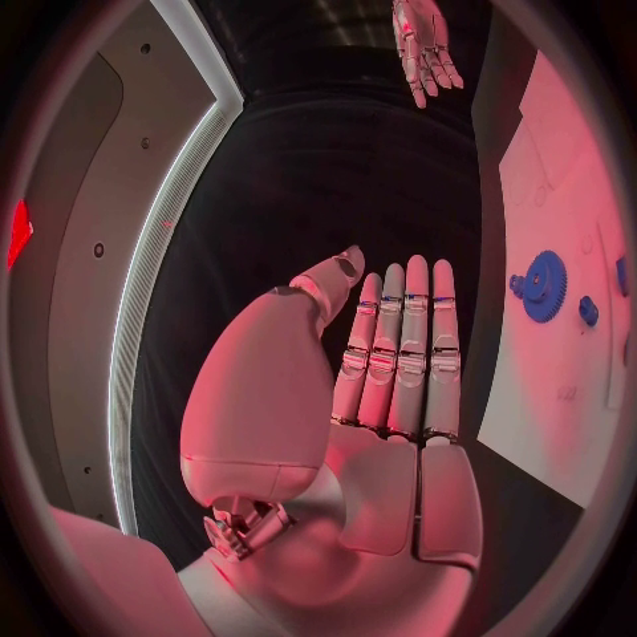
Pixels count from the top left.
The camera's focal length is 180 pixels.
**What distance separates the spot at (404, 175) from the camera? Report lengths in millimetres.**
528 mm

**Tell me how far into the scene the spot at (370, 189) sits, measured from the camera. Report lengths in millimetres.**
561 mm

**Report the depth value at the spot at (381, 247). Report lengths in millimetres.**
522 mm

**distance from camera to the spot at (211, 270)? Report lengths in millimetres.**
730 mm

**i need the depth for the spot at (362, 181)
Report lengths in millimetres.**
575 mm

